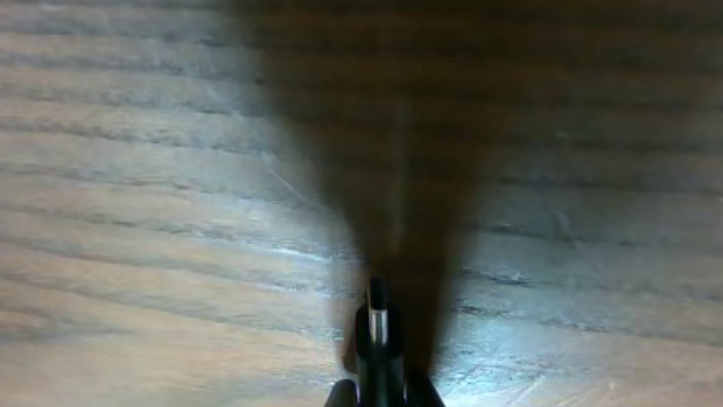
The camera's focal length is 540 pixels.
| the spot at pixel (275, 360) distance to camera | 10 centimetres |
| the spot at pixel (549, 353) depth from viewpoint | 8 centimetres |
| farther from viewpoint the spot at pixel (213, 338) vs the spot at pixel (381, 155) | the spot at pixel (213, 338) |
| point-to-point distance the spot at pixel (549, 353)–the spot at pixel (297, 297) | 4 centimetres |
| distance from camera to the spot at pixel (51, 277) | 9 centimetres |
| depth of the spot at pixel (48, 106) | 6 centimetres |
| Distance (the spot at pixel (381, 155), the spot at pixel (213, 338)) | 5 centimetres |
